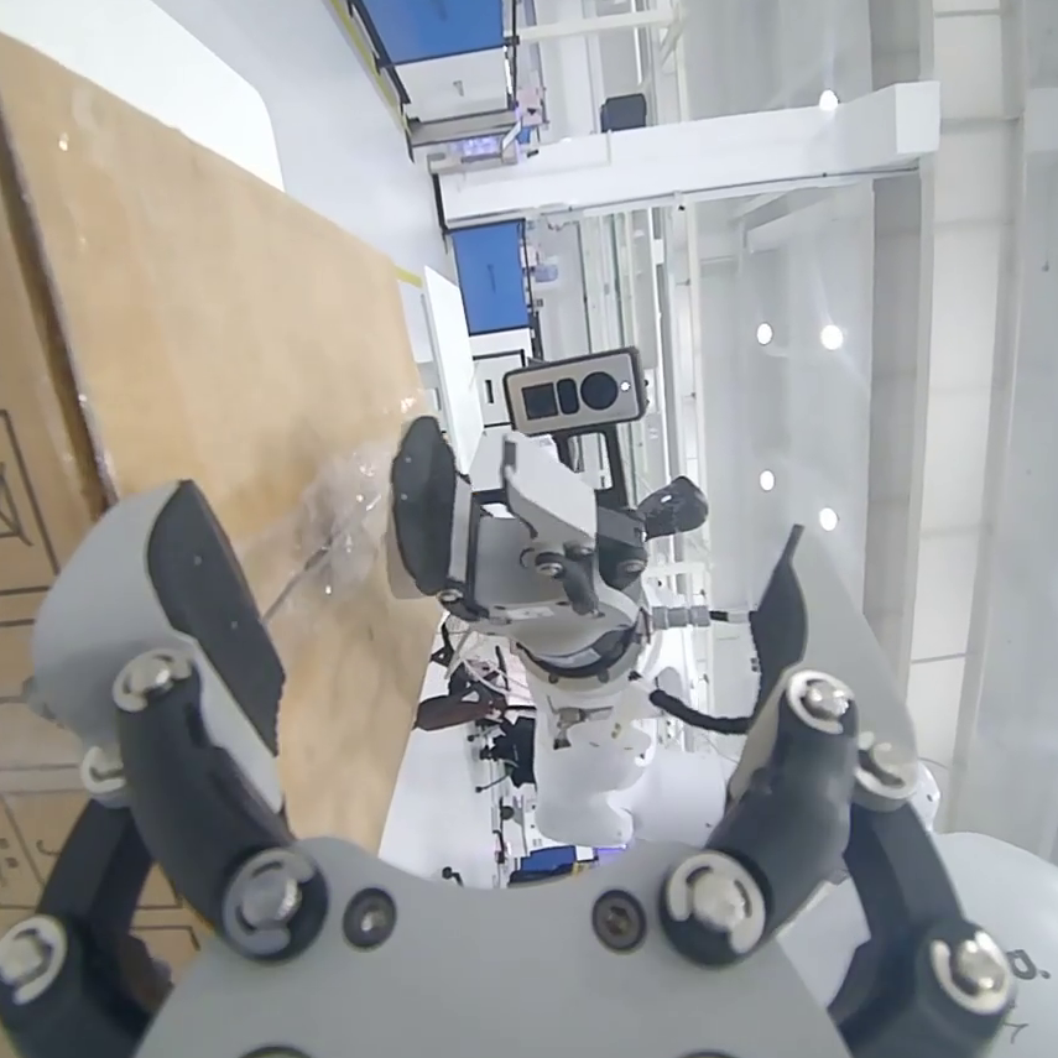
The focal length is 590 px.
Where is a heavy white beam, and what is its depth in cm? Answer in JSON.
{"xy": [890, 128], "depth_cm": 366.4}
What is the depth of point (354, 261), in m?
0.279
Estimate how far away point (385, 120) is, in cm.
428.5
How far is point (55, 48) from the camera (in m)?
0.307
